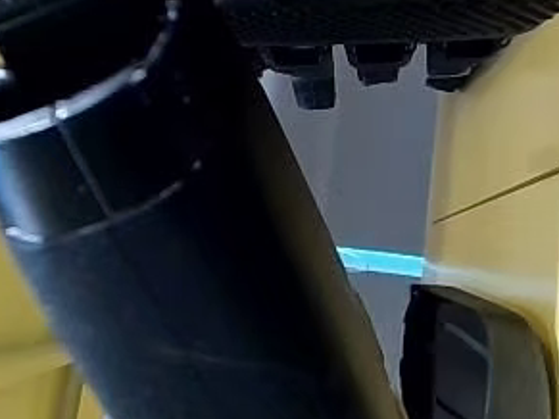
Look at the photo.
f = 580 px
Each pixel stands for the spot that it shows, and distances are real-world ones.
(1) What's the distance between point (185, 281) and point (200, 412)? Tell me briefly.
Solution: ~1.8 centimeters
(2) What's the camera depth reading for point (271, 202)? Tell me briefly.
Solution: The camera is 6.7 centimeters from point (271, 202).
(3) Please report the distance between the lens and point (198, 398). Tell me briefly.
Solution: It's roughly 7.1 centimeters from the lens.
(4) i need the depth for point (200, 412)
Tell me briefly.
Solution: The camera is 7.2 centimeters from point (200, 412).
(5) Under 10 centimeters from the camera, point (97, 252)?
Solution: yep
